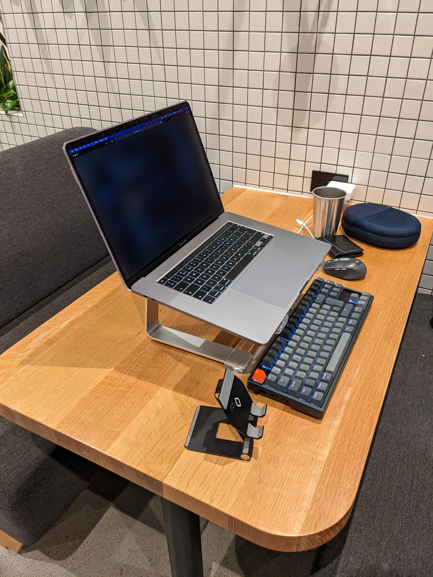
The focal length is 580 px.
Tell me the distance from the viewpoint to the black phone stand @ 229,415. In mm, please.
720mm.
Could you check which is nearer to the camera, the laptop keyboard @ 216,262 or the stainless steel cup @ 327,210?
The laptop keyboard.
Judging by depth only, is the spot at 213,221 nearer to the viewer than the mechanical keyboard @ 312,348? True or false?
False.
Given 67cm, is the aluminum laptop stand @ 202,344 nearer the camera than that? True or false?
False.
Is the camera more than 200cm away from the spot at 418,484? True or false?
False.
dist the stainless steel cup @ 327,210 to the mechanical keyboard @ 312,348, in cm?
39.1cm.
